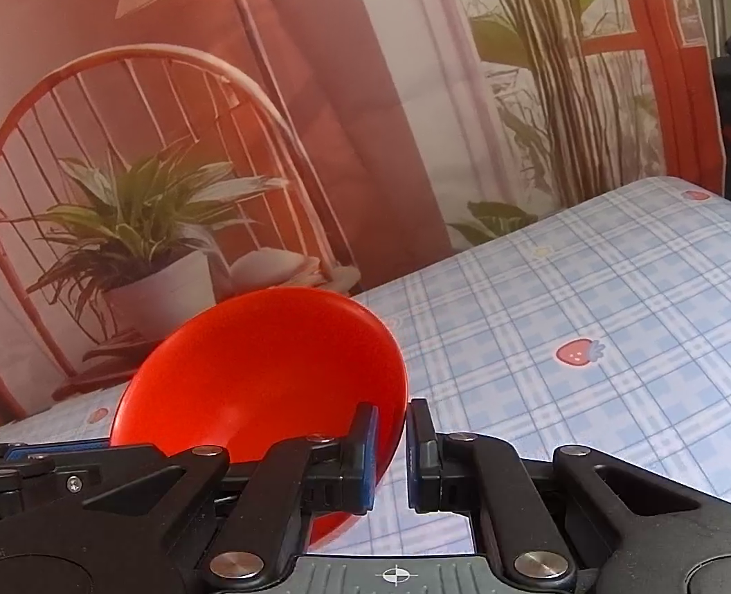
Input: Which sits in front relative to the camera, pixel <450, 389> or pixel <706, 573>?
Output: Pixel <706, 573>.
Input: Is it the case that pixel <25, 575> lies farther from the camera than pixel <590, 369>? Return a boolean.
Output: False
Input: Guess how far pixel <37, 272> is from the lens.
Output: 55.4 cm.
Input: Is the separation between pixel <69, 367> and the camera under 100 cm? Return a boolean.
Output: True
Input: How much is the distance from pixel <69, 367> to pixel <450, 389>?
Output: 55.8 cm.
